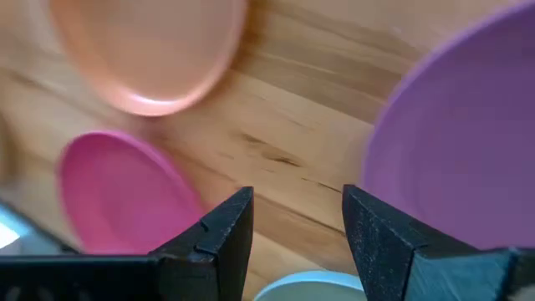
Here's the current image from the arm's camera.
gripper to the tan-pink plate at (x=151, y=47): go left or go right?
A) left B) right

A) left

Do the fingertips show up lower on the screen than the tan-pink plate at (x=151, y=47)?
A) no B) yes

B) yes

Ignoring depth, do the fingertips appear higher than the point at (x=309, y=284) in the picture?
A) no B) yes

B) yes

